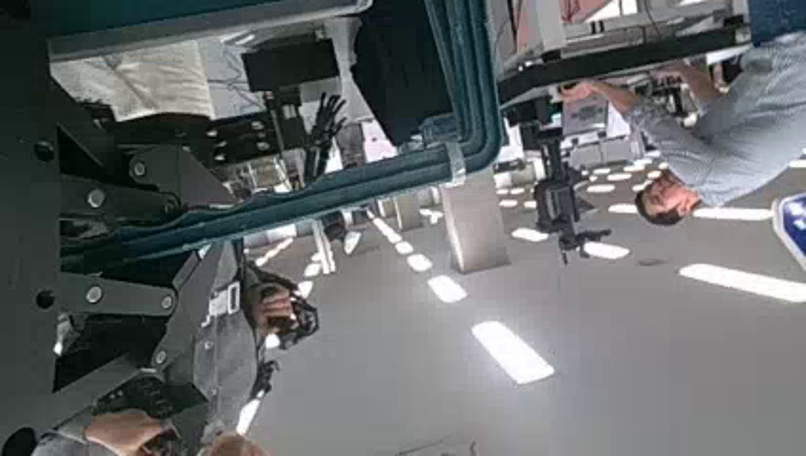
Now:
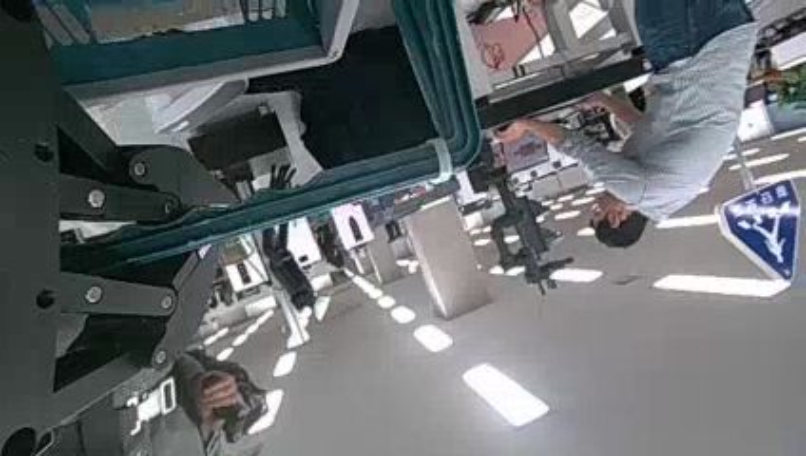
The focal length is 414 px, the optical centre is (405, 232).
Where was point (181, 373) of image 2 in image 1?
[240, 280]
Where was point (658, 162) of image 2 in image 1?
[731, 145]
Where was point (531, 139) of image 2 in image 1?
[593, 102]
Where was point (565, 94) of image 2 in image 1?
[641, 58]
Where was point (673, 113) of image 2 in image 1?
[763, 94]
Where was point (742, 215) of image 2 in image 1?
[799, 215]
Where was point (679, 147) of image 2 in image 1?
[760, 132]
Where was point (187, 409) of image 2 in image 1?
[244, 313]
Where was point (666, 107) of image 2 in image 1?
[755, 86]
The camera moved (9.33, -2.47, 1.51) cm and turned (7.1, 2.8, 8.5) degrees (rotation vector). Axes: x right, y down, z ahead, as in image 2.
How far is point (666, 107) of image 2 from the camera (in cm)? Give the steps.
Same point in image 1: (755, 86)
Lens distortion: small
Corrected for the turn = (755, 86) rotated by (-7.1, -2.8, -8.5) degrees = (689, 101)
Shift in x = 689 - 666 = 23 px
Pixels from centre = 689 - 405 = 284 px
Depth = (focal length * move right - pixels from centre * move ahead) / shift = (414 * 9.33 - 284 * 1.51) / 23 = (3862.62 - 428.84) / 23 = 3433.78 / 23 = 149.3 cm
